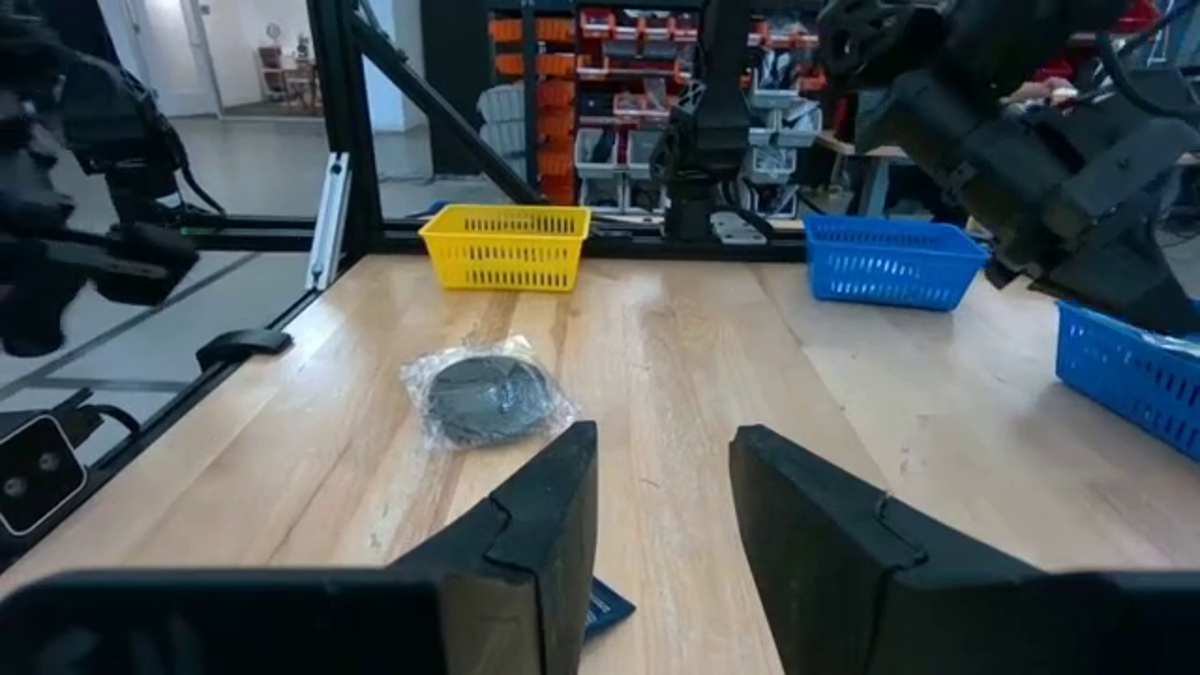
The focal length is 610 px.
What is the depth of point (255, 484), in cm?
32.3
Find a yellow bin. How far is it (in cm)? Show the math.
Pixel: (501, 246)
Edge pixels: (428, 246), (579, 249)
Size in the image = sqrt((579 - 428)**2 + (249 - 246)**2) = 151 px
Physical size ~ 13.9 cm
Distance from the camera = focal length * physical size / size in the image = 610 * 13.9 / 151 = 56.2 cm
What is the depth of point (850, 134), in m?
2.089
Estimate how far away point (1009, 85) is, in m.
0.332
